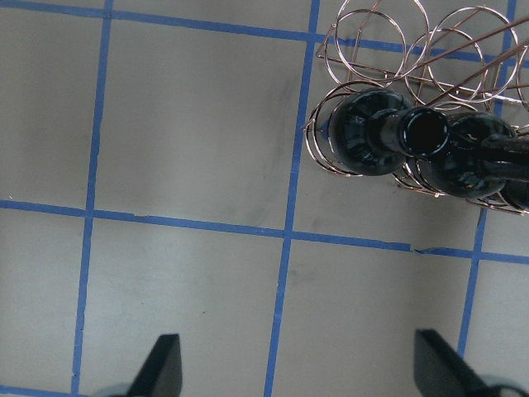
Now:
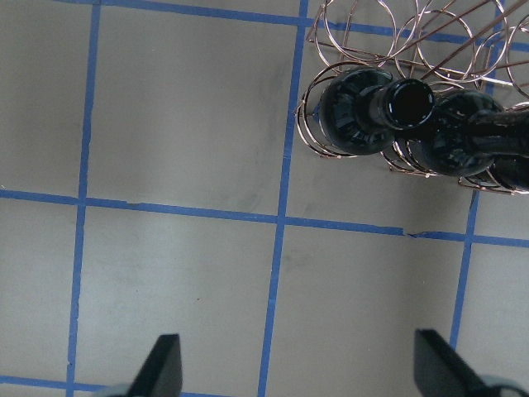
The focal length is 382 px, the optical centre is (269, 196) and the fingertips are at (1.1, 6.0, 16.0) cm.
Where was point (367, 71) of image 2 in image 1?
[378, 93]
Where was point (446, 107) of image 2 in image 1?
[458, 130]
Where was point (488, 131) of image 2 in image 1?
[500, 157]
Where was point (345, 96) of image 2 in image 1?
[357, 117]
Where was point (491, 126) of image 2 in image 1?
[503, 152]
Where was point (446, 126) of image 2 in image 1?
[457, 148]
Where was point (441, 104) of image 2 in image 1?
[453, 126]
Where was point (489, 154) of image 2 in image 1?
[500, 178]
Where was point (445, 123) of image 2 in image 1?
[456, 145]
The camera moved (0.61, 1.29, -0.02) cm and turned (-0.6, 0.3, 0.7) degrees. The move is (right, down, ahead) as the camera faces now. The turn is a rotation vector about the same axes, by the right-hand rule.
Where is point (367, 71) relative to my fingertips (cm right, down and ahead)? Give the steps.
In image 1: (378, 93)
Lens distortion: small
Without the rotation = (378, 93) rotated by (0.6, -0.3, -0.7) degrees = (375, 88)
Disparity in y = 88 - 71 = 17 px
Pixels from centre = 88 - 196 = -108 px
Depth = (focal length × move down - pixels from centre × move ahead) / disparity = (382 × 1.29 - (-108) × (-0.02)) / 17 = (492.78 - 2.16) / 17 = 490.62 / 17 = 28.9 cm
Right of the camera = (x - centre x) × depth / focal length = (367 - 269) × 28.9 / 382 = 7.4 cm
Down from the camera = (y - centre y) × depth / focal length = (71 - 196) × 28.9 / 382 = -9.5 cm
From the fingertips = (right, down, depth) - fingertips = (7.4, -9.5, 28.9) - (1.1, 6.0, 16.0) = (6.3, -15.5, 12.9) cm
Would closing now pinch that exact spot? no
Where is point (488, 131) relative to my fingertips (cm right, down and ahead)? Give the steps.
In image 1: (500, 157)
Lens distortion: small
Without the rotation = (500, 157) rotated by (0.6, -0.3, -0.7) degrees = (497, 150)
Disparity in y = 150 - 131 = 19 px
Pixels from centre = 150 - 196 = -46 px
Depth = (focal length × move down - pixels from centre × move ahead) / disparity = (382 × 1.29 - (-46) × (-0.02)) / 19 = (492.78 - 0.92) / 19 = 491.86 / 19 = 25.9 cm
Right of the camera = (x - centre x) × depth / focal length = (488 - 269) × 25.9 / 382 = 14.8 cm
Down from the camera = (y - centre y) × depth / focal length = (131 - 196) × 25.9 / 382 = -4.4 cm
From the fingertips = (right, down, depth) - fingertips = (14.8, -4.4, 25.9) - (1.1, 6.0, 16.0) = (13.7, -10.4, 9.9) cm
Would closing now pinch that exact spot? no
